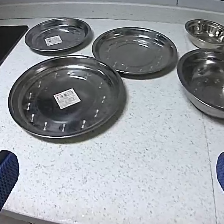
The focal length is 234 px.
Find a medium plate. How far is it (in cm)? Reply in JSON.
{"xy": [134, 52], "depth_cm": 51.2}
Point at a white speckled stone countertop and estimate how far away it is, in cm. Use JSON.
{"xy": [152, 172], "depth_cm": 29.9}
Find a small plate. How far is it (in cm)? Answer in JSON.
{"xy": [57, 35], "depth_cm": 57.7}
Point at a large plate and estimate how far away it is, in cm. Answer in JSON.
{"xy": [67, 98], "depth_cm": 40.6}
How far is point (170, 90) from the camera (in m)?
0.42
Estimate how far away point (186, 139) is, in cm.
33.9
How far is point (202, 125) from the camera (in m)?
0.36
